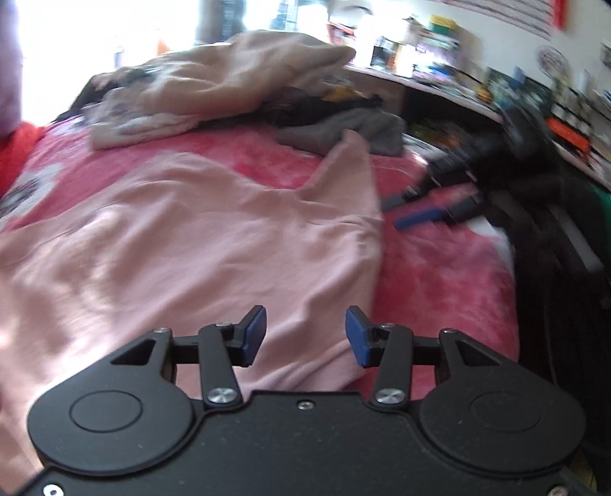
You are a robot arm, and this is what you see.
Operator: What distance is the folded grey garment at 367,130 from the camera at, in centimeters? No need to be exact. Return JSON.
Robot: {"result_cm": 50}
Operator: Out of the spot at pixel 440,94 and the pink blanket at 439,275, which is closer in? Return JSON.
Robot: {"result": "pink blanket at 439,275"}
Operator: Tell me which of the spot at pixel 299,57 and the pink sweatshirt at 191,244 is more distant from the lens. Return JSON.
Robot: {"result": "spot at pixel 299,57"}
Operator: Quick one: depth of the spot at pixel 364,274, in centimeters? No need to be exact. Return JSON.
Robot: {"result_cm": 23}
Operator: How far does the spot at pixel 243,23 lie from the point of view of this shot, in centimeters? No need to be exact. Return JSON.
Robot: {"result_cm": 160}
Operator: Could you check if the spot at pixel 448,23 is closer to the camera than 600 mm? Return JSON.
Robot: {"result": false}
